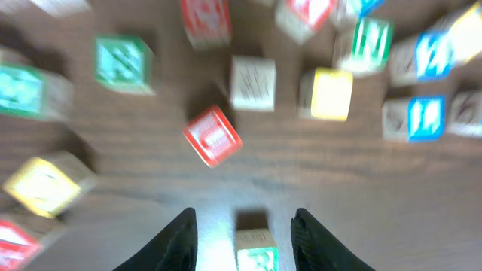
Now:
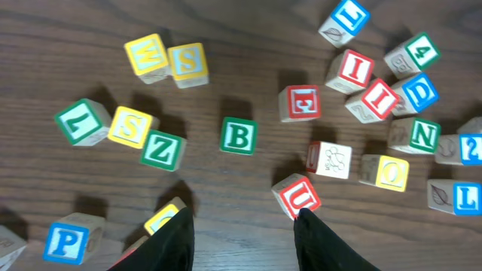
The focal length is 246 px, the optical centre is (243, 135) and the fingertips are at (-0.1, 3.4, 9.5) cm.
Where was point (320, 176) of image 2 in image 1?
[239, 108]
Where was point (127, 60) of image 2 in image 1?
out of view
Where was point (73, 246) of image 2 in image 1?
out of view
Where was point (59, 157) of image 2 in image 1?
out of view
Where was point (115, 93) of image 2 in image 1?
out of view
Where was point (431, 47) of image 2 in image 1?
out of view
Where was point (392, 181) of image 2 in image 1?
[331, 105]
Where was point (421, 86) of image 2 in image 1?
out of view
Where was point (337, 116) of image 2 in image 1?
[266, 29]
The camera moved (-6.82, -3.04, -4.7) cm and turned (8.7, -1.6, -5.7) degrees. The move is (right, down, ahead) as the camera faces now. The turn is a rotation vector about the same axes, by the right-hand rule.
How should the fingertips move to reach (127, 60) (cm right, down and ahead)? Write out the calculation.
In image 1: out of view, so can't triangulate
Depth by eye ≈ 23.7 cm
Right of the camera = (x - centre x) * depth / focal length = (127 - 243) * 23.7 / 246 = -11.2 cm
Down from the camera = (y - centre y) * depth / focal length = (60 - 135) * 23.7 / 246 = -7.2 cm
From the fingertips = (right, down, depth) - fingertips = (-11.2, -7.2, 23.7) - (-0.1, 3.4, 9.5) = (-11.1, -10.6, 14.2) cm
Between the fingers? no
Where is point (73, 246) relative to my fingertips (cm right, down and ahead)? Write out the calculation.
In image 1: out of view, so can't triangulate
Depth by eye ≈ 19.5 cm
Right of the camera ≈ -13.7 cm
Down from the camera ≈ 8.9 cm
From the fingertips = (right, down, depth) - fingertips = (-13.7, 8.9, 19.5) - (-0.1, 3.4, 9.5) = (-13.6, 5.5, 10.0) cm
Between the fingers? no
